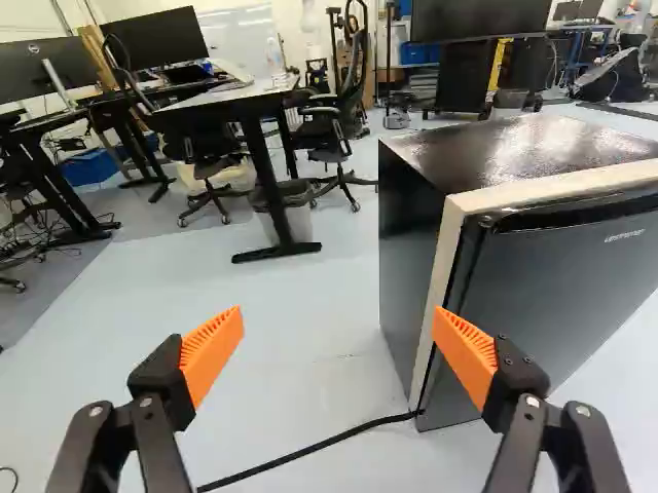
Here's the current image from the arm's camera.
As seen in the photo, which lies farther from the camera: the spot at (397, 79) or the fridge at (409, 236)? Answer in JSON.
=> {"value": "spot at (397, 79)"}
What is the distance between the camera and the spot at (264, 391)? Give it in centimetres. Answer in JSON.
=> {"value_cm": 91.1}
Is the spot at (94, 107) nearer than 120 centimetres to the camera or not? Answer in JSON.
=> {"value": false}
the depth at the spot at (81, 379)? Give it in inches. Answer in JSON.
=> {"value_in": 39.6}
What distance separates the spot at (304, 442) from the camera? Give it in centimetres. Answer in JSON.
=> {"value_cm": 78.0}
